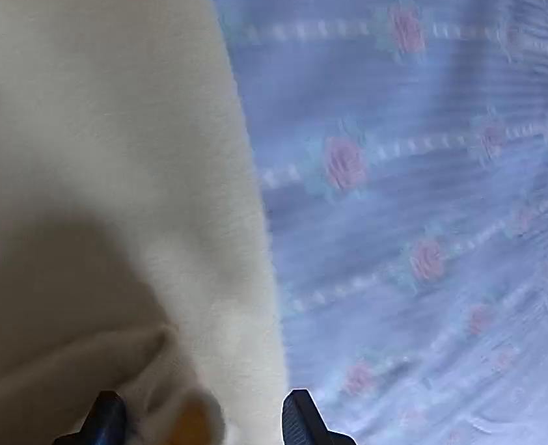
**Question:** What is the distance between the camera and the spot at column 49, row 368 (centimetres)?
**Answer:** 10.3

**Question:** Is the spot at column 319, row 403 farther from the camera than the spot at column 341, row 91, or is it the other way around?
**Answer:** spot at column 319, row 403

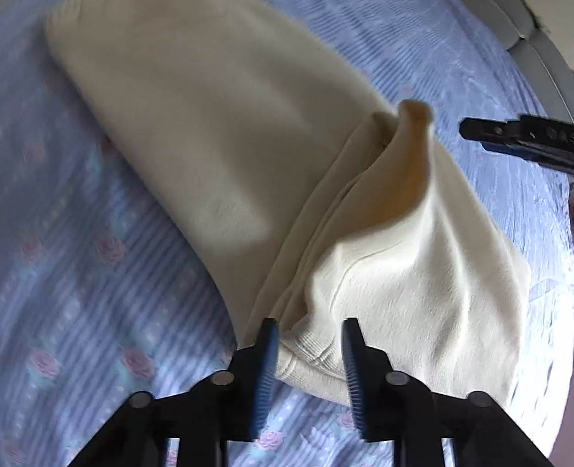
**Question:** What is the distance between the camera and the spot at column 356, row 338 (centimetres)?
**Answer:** 9.6

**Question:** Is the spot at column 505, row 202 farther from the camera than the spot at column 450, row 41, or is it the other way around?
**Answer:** spot at column 450, row 41

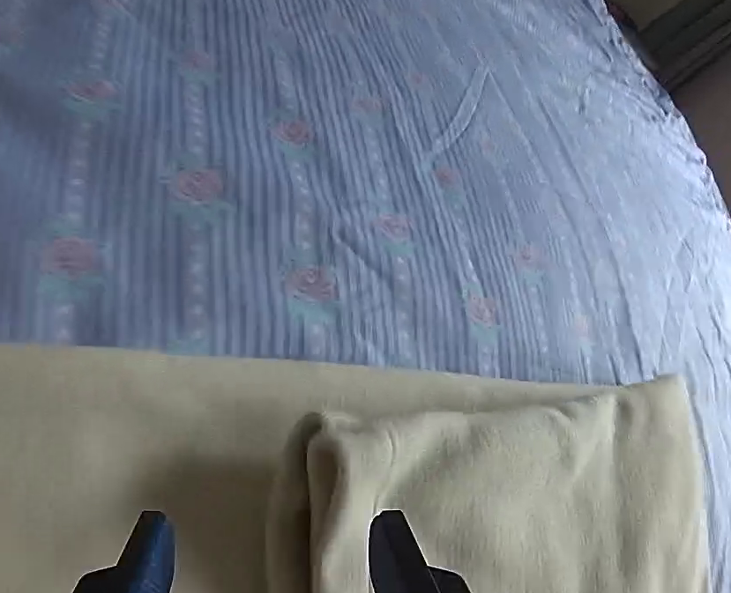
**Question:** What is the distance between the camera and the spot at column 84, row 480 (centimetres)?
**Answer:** 14.9

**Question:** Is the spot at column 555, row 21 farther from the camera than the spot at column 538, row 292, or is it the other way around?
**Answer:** spot at column 555, row 21

